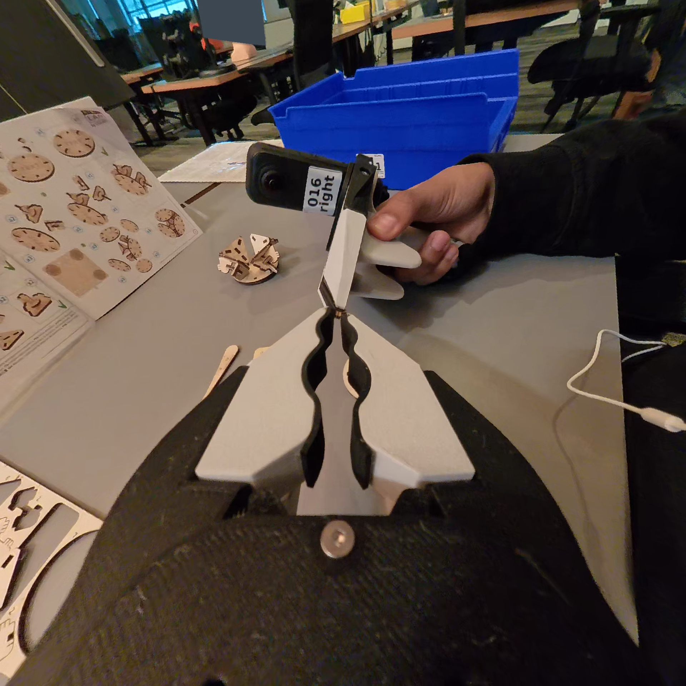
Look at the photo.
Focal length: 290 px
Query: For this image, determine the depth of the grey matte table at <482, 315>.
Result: 23.7 cm
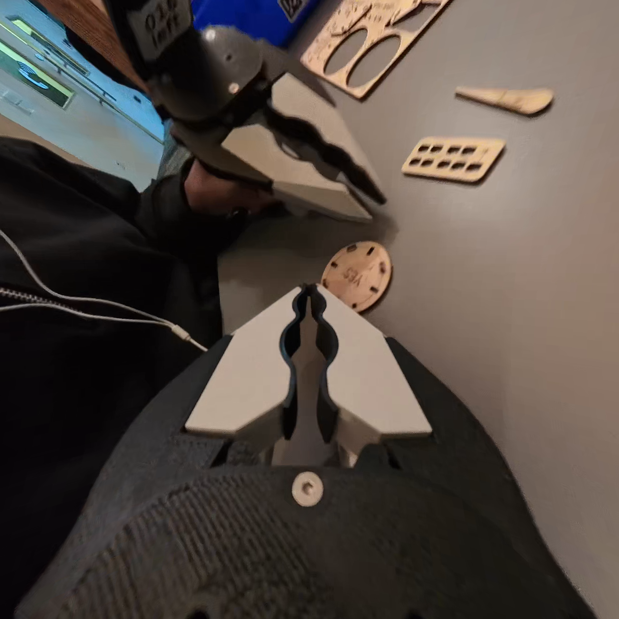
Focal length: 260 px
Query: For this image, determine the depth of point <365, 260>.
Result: 17.4 cm
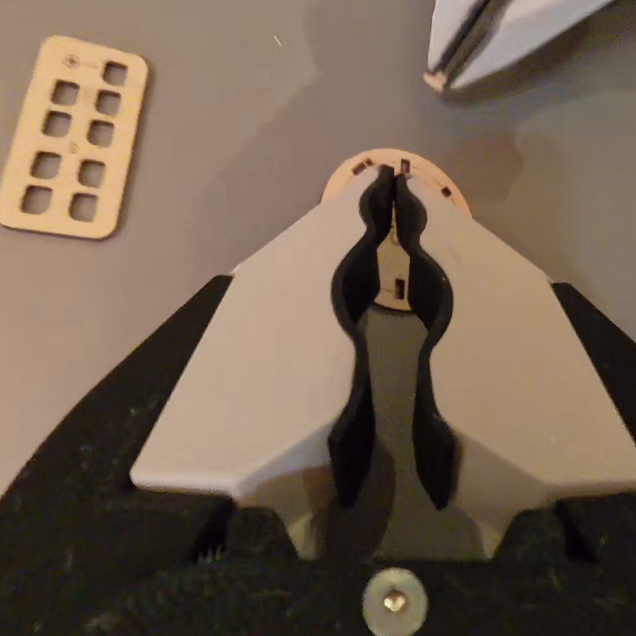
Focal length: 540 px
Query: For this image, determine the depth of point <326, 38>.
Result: 17.2 cm
